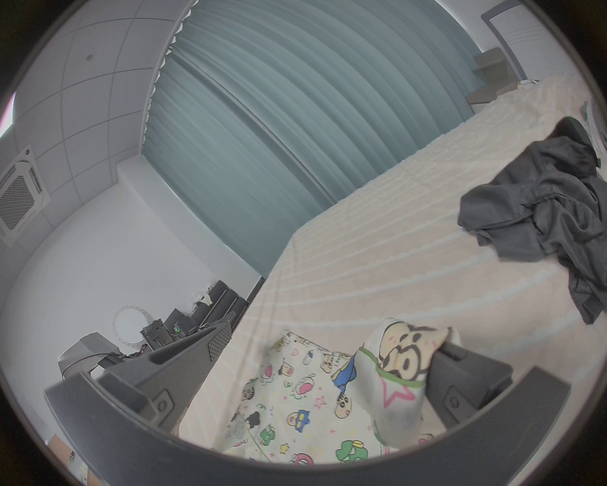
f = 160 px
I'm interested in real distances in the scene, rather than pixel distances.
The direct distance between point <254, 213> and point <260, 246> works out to 491mm.
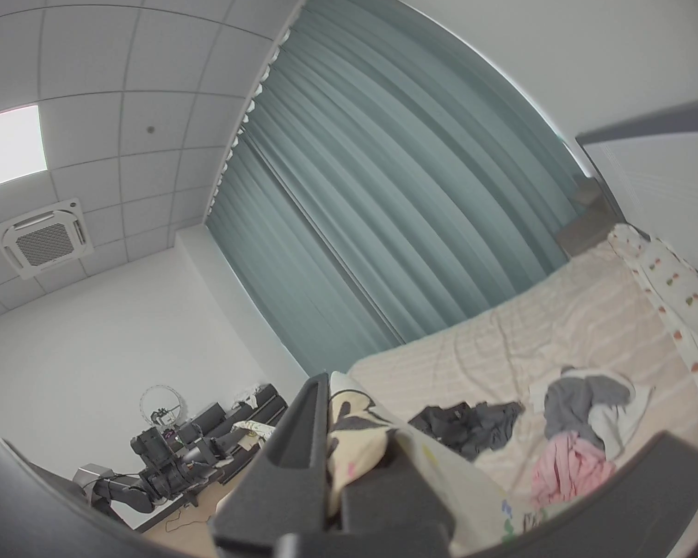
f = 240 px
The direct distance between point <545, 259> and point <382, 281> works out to 1132mm.
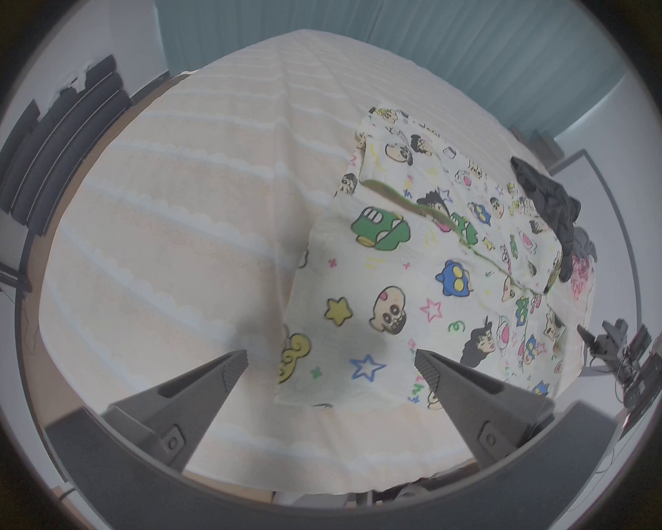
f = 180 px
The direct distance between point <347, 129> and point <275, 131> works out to 98mm.
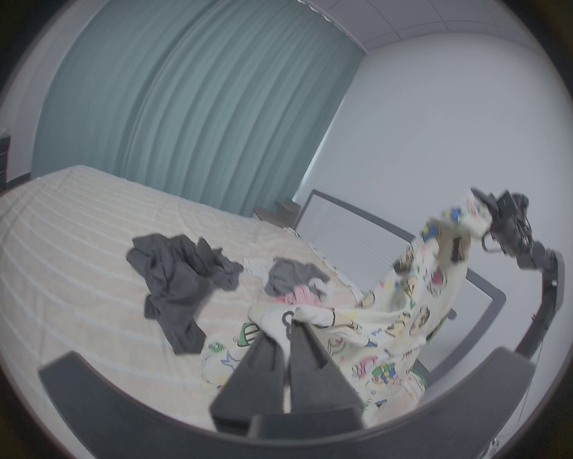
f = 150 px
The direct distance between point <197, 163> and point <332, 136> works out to 1329mm.
